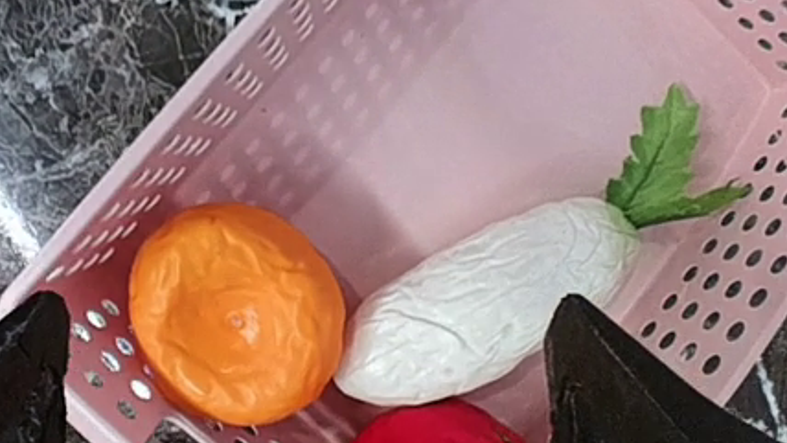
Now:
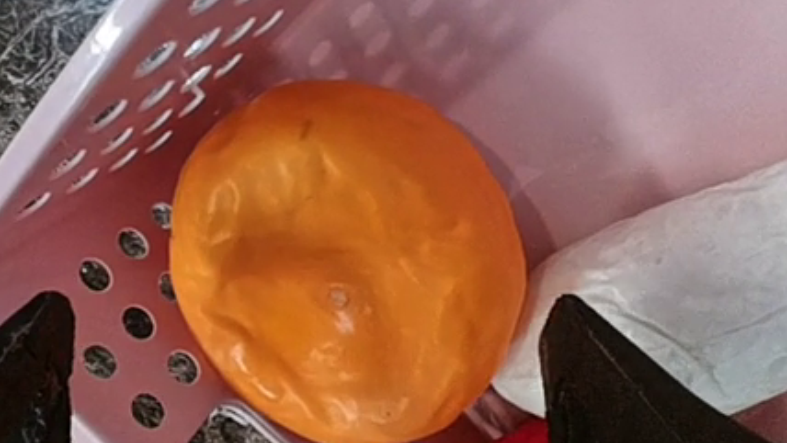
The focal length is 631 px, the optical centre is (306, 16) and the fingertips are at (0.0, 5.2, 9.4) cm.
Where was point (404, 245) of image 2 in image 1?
[272, 277]
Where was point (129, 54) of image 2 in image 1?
[136, 171]
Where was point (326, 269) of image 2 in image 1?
[230, 300]
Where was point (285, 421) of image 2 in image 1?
[213, 410]
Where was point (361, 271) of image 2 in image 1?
[250, 298]
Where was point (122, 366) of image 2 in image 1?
[106, 383]
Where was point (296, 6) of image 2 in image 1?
[192, 166]
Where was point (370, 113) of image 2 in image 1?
[245, 211]
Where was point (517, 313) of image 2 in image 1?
[342, 326]
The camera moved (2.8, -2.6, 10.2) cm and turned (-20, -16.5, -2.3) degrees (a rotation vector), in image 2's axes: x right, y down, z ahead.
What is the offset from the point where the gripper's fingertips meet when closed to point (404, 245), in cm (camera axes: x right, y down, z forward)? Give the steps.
Match in image 1: (272, 277)
Lens distortion: large, but it mostly cancels out here
Without the rotation = (272, 277) rotated by (20, 16.5, 2.3) degrees = (448, 47)
Disparity in y = 47 - 245 = -198 px
Pixels from centre = 47 - 16 = 31 px
Depth = (focal length * move down - pixels from centre * move ahead) / disparity = (631 * (-2.6) - 31 * 10.2) / (-198) = (-1640.6 - 316.2) / (-198) = -1956.8 / (-198) = 9.9 cm
Right of the camera: about 1.6 cm
Down from the camera: about 3.8 cm
Offset = (right, down, depth) - fingertips = (1.6, 3.8, 9.9) - (0.0, 5.2, 9.4) = (1.6, -1.4, 0.5) cm
Is that point where the fingertips would close? maybe
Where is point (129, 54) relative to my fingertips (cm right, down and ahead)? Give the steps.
Match in image 1: (136, 171)
Lens distortion: small
Without the rotation = (136, 171) rotated by (20, 16.5, 2.3) degrees = (324, -58)
Disparity in x = 324 - 129 = 195 px
Pixels from centre = 324 - 306 = 18 px
Depth = (focal length * move right - pixels from centre * move ahead) / disparity = (631 * 2.8 - 18 * 10.2) / 195 = (1766.8 - 183.6) / 195 = 1583.2 / 195 = 8.1 cm
Right of the camera = (x - centre x) * depth / focal length = (129 - 306) * 8.1 / 631 = -2.3 cm
Down from the camera = (y - centre y) * depth / focal length = (54 - 16) * 8.1 / 631 = 0.5 cm
Offset = (right, down, depth) - fingertips = (-2.3, 0.5, 8.1) - (0.0, 5.2, 9.4) = (-2.3, -4.7, -1.3) cm
Is that point where the fingertips would close? no
